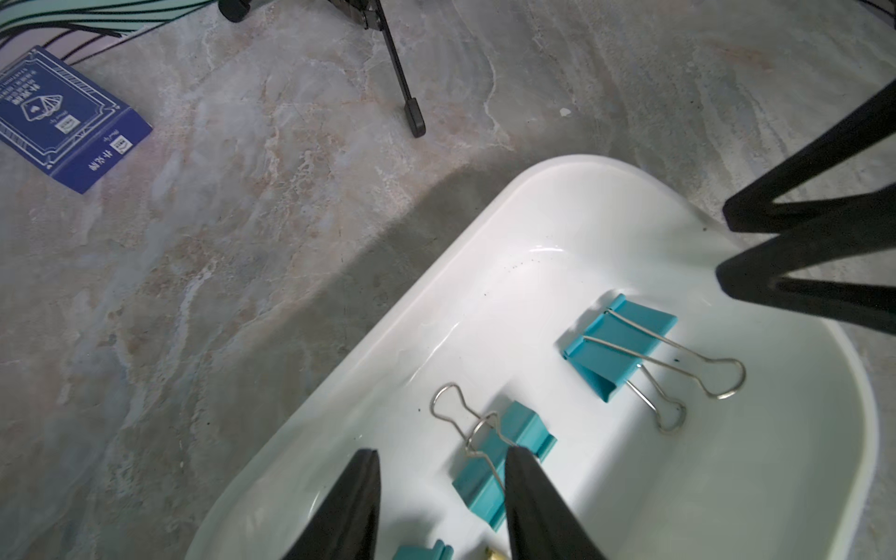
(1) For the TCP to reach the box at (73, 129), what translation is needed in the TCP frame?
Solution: left by 23.0cm, then up by 8.2cm, then forward by 15.4cm
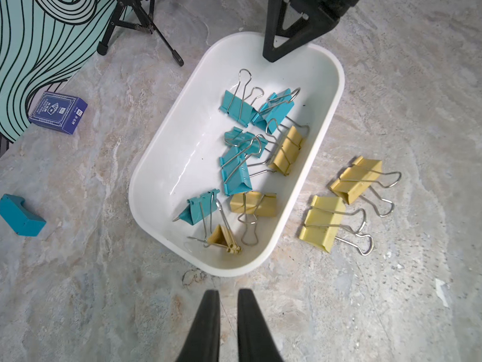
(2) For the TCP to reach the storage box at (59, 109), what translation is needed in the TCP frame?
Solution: left by 29.0cm, then up by 3.8cm, then forward by 30.5cm
